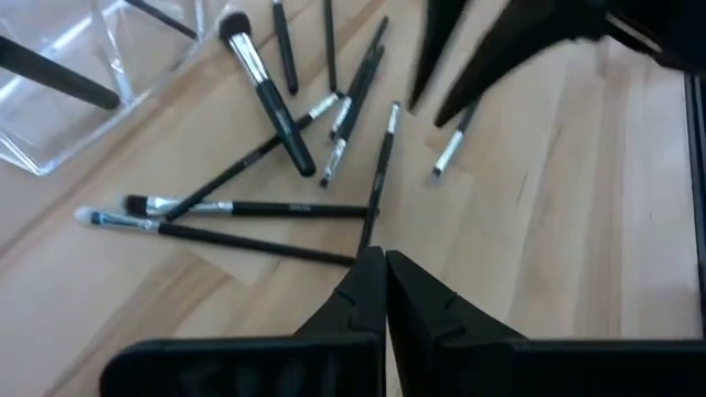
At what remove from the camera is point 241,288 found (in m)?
0.175

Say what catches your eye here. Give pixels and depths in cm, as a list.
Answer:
- scattered makeup brushes [265, 210]: 19.3 cm

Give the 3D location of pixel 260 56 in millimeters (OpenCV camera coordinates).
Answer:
(-65, -99, 244)

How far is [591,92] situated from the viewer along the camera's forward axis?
34.0 cm

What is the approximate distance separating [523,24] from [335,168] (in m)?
0.122

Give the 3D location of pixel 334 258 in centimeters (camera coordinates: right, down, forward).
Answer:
(-1.1, 3.0, 19.2)

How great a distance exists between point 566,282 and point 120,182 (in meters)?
0.269

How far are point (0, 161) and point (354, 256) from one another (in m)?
0.179

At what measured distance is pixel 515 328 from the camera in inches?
8.11

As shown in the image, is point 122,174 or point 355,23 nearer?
point 122,174

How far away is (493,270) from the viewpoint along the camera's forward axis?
8.64 inches

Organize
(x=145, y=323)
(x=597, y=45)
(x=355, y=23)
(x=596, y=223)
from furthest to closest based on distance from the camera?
(x=597, y=45) → (x=355, y=23) → (x=596, y=223) → (x=145, y=323)

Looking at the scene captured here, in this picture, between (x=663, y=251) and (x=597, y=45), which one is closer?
(x=663, y=251)

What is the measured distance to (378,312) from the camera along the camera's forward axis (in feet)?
0.221

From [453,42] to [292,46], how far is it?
0.145 m

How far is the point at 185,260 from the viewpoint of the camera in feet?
0.567

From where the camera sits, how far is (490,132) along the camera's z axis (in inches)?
10.77

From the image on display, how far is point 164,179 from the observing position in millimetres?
188
